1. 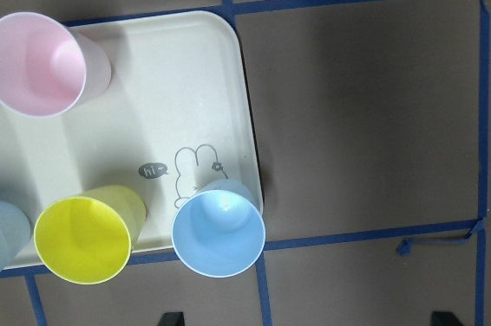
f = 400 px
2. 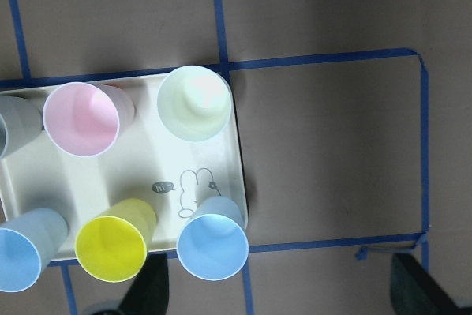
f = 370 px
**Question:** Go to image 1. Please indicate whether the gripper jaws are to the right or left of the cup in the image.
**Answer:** Right.

